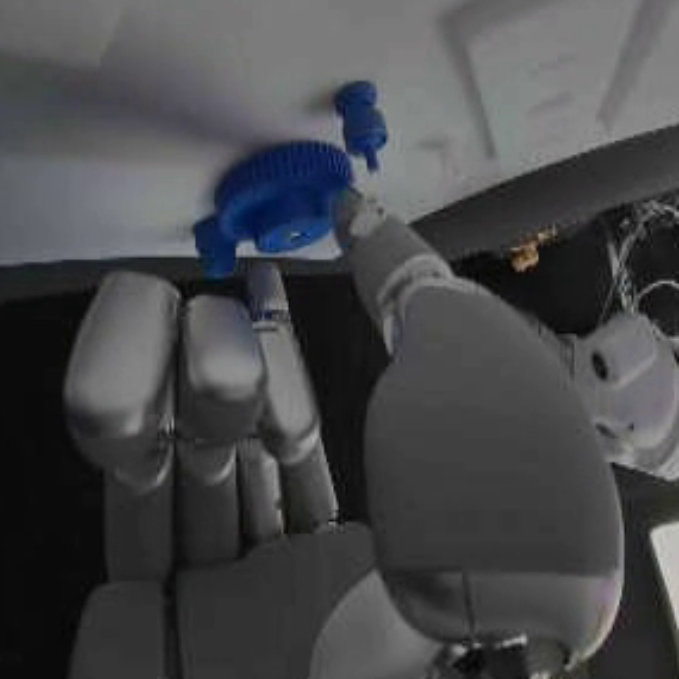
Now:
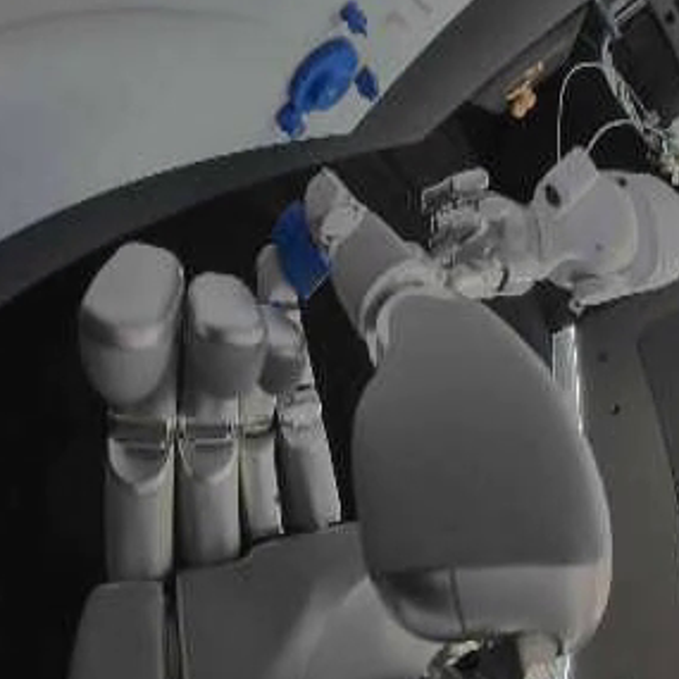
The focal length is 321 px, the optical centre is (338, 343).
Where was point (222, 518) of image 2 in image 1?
moved
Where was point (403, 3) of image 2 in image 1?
[461, 126]
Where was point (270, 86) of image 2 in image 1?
[181, 186]
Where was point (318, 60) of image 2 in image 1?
[272, 173]
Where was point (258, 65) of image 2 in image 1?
[142, 147]
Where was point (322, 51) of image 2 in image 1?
[286, 158]
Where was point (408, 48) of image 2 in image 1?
[439, 193]
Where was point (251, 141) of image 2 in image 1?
[158, 248]
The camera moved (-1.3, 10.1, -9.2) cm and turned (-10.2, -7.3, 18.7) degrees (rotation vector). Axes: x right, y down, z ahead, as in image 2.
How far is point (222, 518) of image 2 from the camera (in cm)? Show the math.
In image 1: it moved, so can't triangulate
Depth ≈ 8.3 cm
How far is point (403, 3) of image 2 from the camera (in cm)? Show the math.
In image 1: (461, 126)
Lens distortion: too large to triangulate
Depth ≈ 19.4 cm
